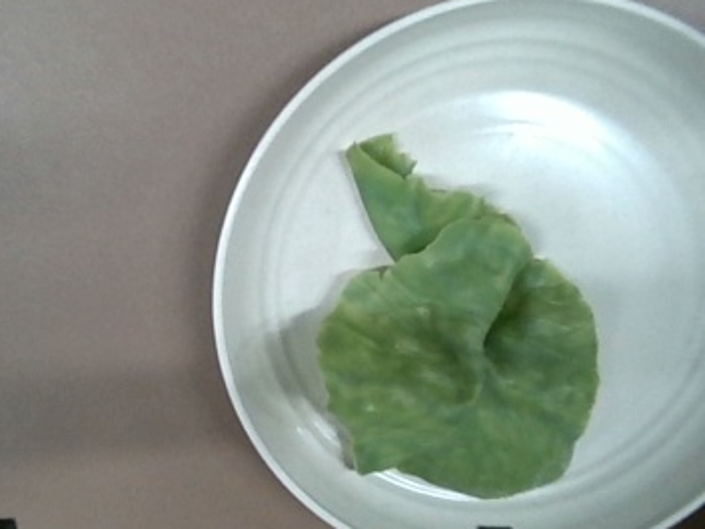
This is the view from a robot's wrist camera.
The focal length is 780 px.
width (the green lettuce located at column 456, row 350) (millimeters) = 92
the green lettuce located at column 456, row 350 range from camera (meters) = 0.26
